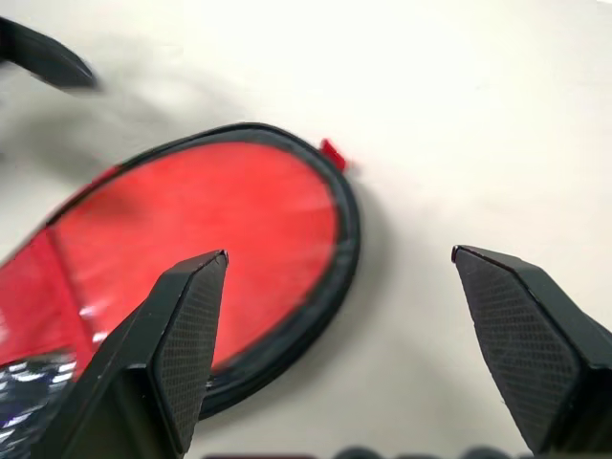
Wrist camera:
Q: Could you estimate how far point <187, 360> is from the camera? No need to be exact.
A: 0.07 metres
Q: dist point <316, 242> to point <128, 186>? No need to be exact.
A: 0.14 metres
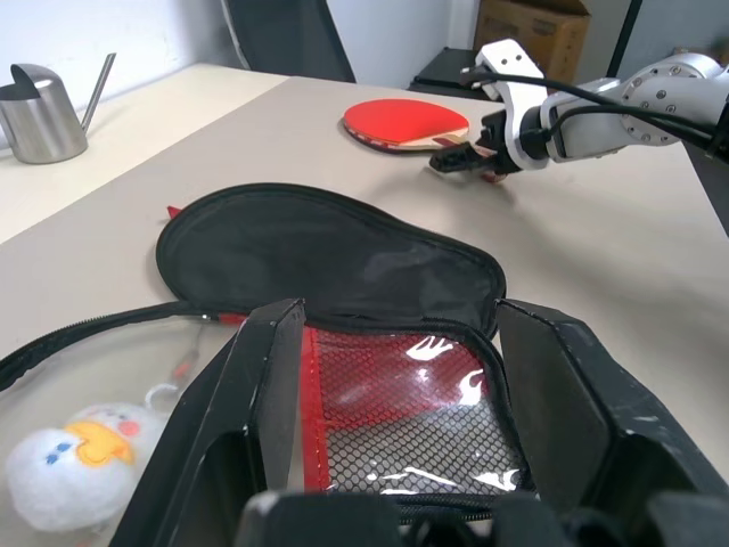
Q: Could you estimate how far point <361, 174> is from the camera? No need to be exact.
A: 0.50 metres
Q: dist point <357, 360> to point <361, 174>? No need to be exact.
A: 0.28 metres
